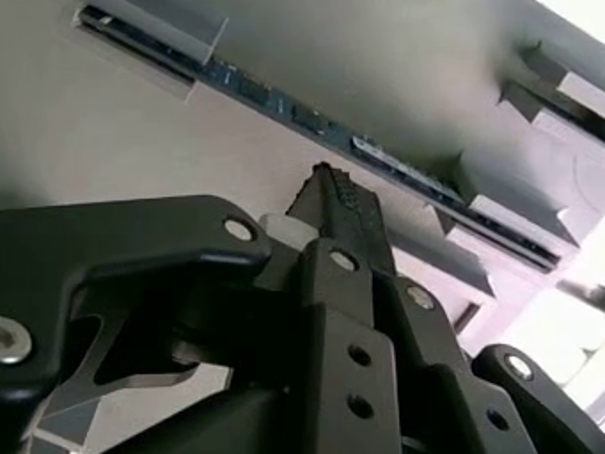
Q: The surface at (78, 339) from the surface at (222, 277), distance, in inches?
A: around 1.0 inches
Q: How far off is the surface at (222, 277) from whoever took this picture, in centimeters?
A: around 11.1 centimeters
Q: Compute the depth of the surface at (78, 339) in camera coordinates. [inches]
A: around 3.9 inches
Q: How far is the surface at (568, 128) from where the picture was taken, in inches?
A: around 6.8 inches
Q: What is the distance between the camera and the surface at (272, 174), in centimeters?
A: around 20.4 centimeters
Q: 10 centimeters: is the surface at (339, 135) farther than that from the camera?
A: yes
